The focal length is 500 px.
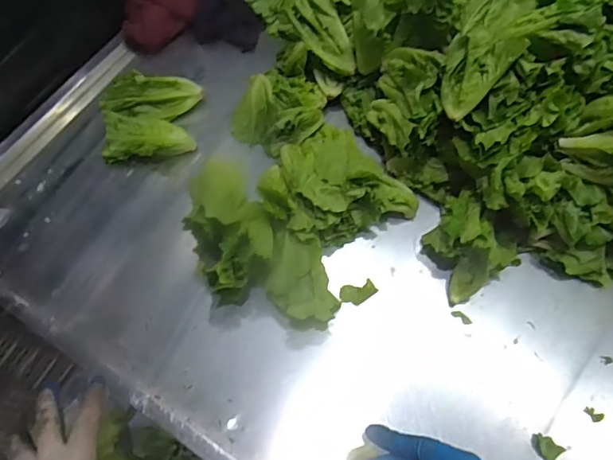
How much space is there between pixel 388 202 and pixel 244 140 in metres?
0.218

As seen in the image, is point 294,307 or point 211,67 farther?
point 211,67

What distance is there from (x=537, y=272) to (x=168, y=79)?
54.5 centimetres

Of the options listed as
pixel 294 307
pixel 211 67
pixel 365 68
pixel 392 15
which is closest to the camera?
pixel 294 307

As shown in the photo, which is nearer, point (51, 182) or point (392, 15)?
point (392, 15)

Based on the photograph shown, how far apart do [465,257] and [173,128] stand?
0.412 m

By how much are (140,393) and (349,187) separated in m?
0.322

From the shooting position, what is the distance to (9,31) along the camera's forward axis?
64.2 centimetres

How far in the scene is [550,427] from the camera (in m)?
0.524

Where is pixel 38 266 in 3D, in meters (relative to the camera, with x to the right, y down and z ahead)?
(-0.340, 0.046, 0.630)

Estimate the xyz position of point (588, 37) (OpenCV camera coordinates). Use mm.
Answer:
(276, -188, 486)

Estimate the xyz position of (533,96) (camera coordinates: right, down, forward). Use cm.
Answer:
(23.8, -14.0, 52.0)

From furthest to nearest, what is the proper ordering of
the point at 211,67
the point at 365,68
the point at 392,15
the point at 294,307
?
the point at 211,67 > the point at 365,68 > the point at 392,15 > the point at 294,307

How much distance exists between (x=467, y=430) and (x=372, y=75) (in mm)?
450

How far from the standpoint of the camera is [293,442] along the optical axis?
537 millimetres

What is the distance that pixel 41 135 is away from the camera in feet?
2.300

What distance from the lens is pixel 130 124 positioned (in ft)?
2.180

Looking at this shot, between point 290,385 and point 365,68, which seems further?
point 365,68

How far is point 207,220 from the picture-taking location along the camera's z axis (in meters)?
0.535

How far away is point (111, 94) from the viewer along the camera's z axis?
2.258ft

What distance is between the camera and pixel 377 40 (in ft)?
1.956

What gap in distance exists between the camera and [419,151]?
58.5 cm

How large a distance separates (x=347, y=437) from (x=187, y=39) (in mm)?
619
